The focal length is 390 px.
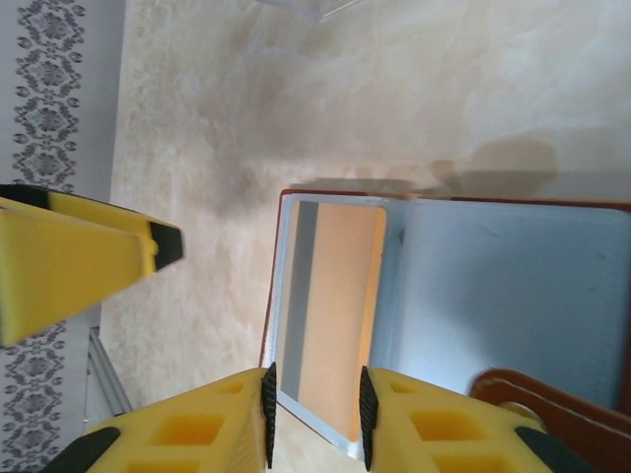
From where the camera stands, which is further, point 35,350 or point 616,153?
point 35,350

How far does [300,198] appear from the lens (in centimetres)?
16.9

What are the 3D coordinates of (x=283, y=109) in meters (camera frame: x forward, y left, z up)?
(0.204, 0.017, 0.069)

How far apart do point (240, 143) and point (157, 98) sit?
0.186 metres

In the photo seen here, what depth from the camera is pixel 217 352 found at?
25.8cm

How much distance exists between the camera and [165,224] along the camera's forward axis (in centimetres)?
18.0

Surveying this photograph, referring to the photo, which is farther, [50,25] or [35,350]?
[35,350]

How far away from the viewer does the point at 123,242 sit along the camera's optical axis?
118 millimetres

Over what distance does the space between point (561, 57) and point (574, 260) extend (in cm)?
5.6

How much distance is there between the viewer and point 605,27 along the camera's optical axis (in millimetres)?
95

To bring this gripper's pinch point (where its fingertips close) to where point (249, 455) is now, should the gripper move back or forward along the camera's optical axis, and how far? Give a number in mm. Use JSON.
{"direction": "back", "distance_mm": 26}

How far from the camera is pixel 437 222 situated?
11.7cm

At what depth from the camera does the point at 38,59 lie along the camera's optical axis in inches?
19.56

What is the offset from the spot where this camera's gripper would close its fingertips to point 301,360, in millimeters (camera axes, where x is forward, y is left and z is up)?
(71, 7, -15)

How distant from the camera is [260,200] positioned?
0.219 m

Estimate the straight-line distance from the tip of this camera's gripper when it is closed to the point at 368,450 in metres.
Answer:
0.018

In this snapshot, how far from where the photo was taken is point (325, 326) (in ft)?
0.501

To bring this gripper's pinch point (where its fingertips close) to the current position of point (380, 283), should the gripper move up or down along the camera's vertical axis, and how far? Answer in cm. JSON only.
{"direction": "up", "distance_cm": 2.1}

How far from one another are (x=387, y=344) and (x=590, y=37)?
0.104 meters

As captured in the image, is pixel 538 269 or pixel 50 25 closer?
pixel 538 269

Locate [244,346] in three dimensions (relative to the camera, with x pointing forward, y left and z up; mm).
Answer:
(231, 43, -63)

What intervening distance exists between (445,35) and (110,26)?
22.41 inches

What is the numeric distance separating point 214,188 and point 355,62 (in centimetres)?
14.0

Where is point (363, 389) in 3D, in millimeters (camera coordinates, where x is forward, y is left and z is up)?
(89, -11, -34)

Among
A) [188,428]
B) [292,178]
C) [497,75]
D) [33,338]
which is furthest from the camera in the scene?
[33,338]

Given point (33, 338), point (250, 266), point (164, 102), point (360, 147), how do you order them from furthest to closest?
point (33, 338) → point (164, 102) → point (250, 266) → point (360, 147)

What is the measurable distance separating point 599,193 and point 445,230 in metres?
0.039
